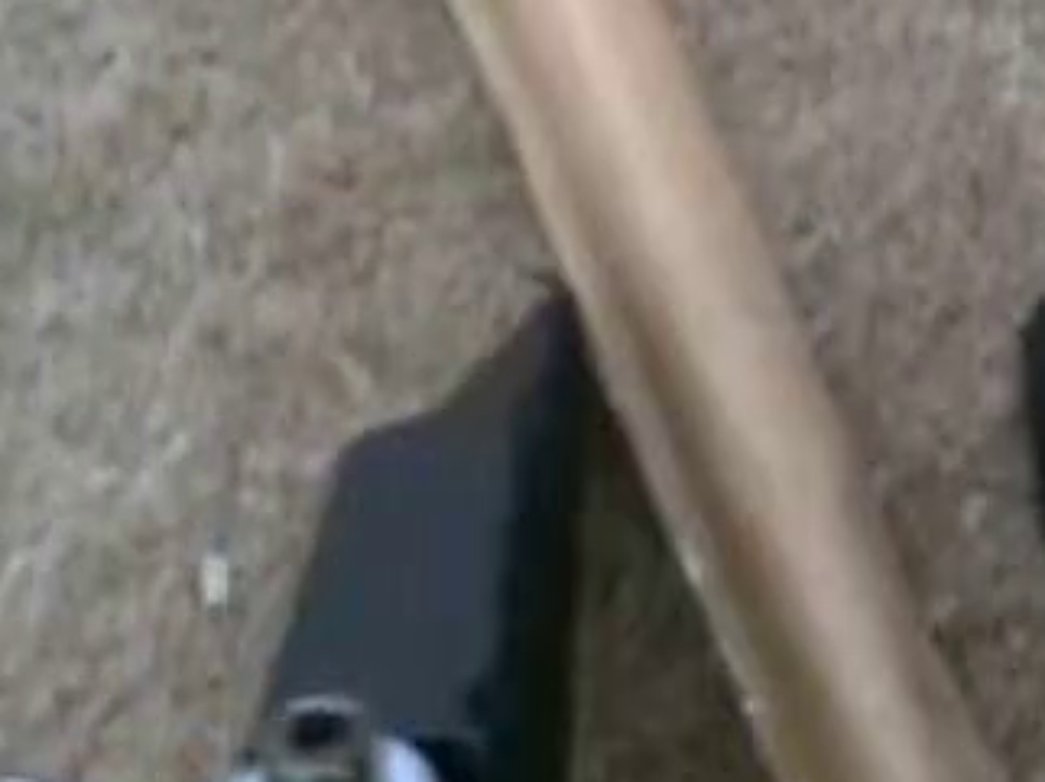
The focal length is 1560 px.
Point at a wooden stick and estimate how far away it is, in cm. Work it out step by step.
Position in the image: (644, 244)
Opposite edges: (615, 406), (800, 320)
Apparent size = √((800 − 615)² + (406 − 320)²) = 204 px
True size ≈ 1.6 cm
Depth = focal length × true size ÷ apparent size = 1560 × 1.6 ÷ 204 = 12.2 cm
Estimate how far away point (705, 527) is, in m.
0.116
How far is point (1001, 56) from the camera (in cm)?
13.7
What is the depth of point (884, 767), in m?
0.108
